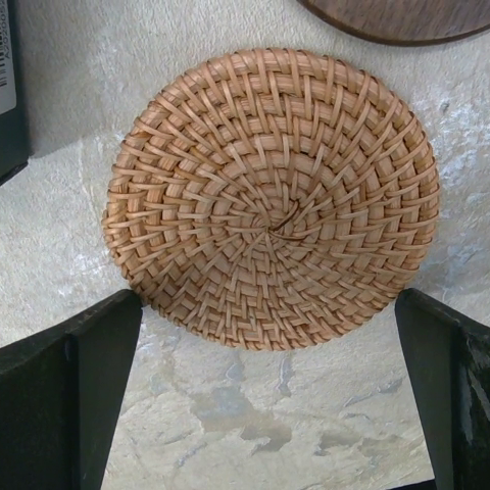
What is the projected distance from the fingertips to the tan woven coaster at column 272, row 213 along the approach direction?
0.9 cm

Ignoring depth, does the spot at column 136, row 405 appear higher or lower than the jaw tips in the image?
lower

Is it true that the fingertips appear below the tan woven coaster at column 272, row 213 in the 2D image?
yes

